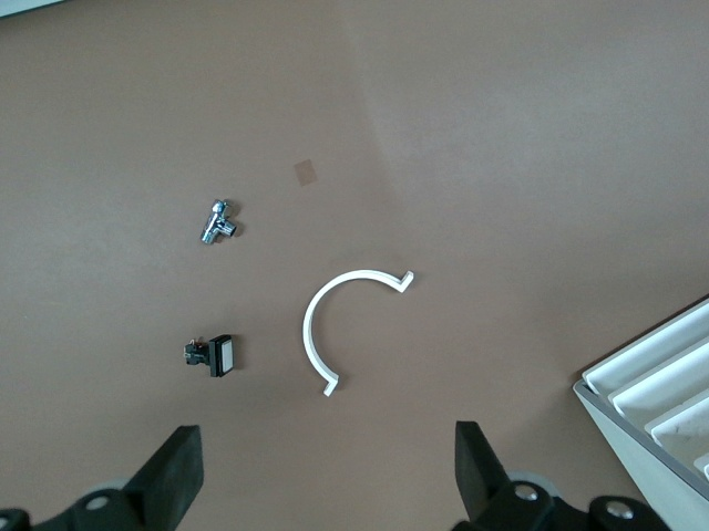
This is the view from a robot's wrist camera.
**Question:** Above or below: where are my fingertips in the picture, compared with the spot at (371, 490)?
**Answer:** above

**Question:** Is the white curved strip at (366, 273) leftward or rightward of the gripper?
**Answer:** right

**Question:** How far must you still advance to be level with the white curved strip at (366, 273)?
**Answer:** approx. 40.3 centimetres

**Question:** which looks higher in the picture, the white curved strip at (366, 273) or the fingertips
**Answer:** the white curved strip at (366, 273)

